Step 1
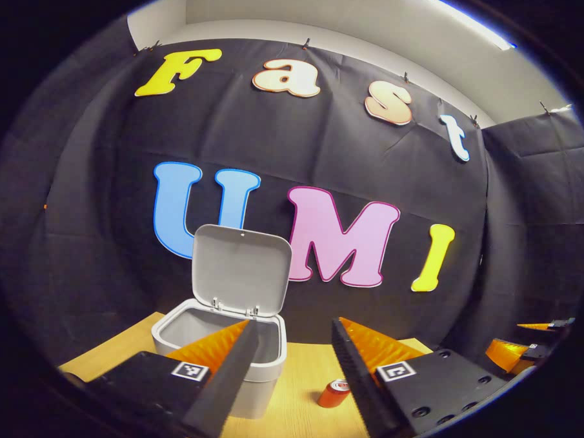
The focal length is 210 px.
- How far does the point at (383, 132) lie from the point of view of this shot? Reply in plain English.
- 597 millimetres, roughly.
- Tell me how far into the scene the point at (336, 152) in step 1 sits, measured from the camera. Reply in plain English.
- About 580 millimetres.
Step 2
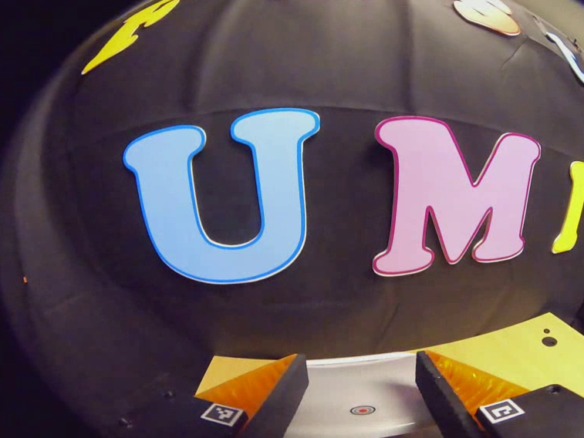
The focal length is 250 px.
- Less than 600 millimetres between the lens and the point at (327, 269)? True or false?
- true
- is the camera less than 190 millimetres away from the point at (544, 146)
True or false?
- false
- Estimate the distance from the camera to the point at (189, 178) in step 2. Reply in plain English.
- Roughly 363 millimetres.
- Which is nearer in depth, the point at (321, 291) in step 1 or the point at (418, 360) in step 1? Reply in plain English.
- The point at (418, 360) in step 1 is nearer.
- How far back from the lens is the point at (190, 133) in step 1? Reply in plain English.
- Roughly 525 millimetres from the viewpoint.
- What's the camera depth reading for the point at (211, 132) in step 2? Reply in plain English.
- Looks like 344 millimetres.
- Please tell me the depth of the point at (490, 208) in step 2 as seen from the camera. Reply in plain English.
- 344 millimetres, roughly.
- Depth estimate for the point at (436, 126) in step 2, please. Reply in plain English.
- The depth is 315 millimetres.
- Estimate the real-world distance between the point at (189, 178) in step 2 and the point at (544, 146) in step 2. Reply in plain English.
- That's roughly 683 millimetres.
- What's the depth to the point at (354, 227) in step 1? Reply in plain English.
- 593 millimetres or so.
